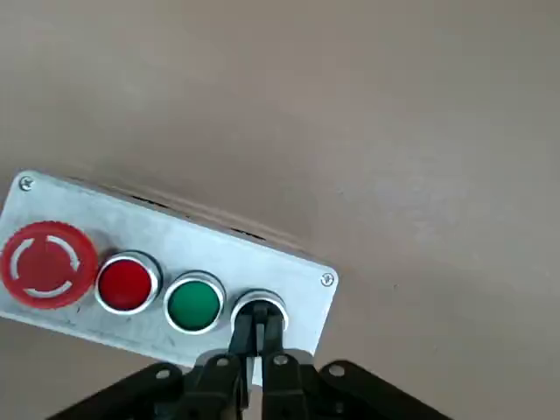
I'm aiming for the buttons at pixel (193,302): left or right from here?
Left.
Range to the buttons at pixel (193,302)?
159 mm.
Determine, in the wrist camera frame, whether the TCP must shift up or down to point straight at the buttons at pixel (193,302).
Up.
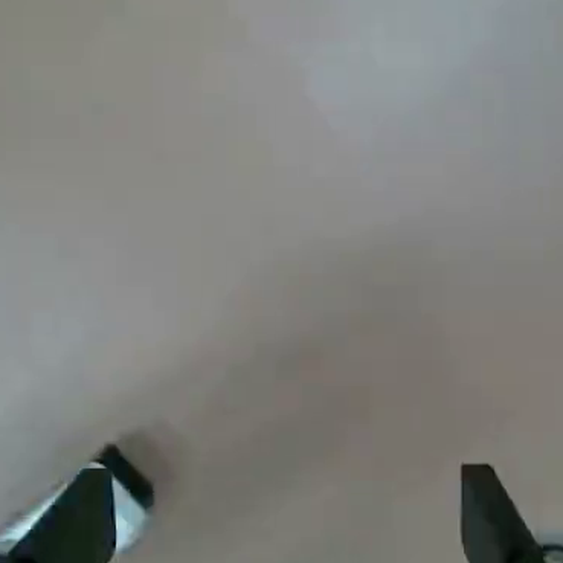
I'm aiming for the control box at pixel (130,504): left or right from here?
Left.
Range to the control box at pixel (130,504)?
536 mm.
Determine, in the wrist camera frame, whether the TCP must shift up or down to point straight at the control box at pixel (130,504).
Down.
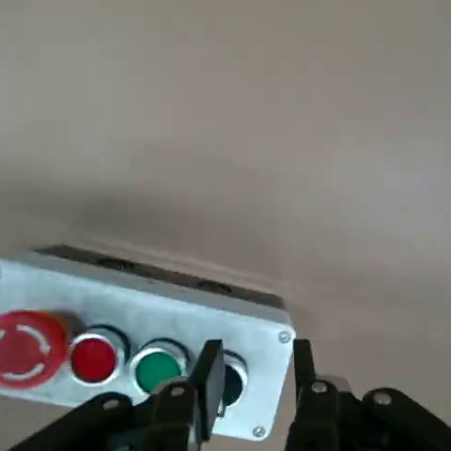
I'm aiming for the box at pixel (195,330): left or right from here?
Left.
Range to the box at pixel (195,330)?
196 mm.
